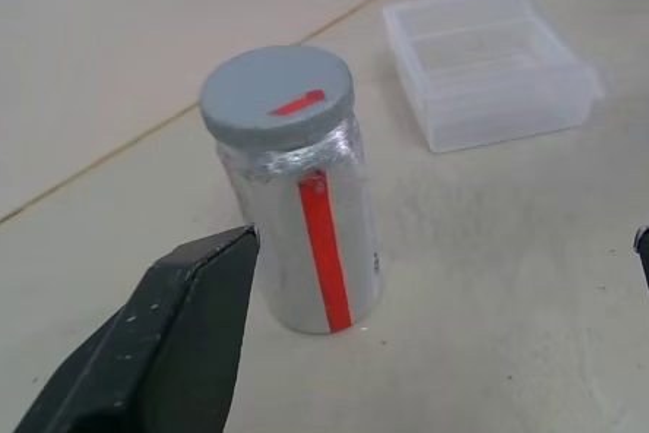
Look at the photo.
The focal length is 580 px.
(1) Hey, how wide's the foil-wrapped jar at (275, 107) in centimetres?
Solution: 4.4 cm
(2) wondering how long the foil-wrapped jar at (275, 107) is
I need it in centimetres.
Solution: 11.3 cm
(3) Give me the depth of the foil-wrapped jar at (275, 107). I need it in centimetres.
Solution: 17.5 cm
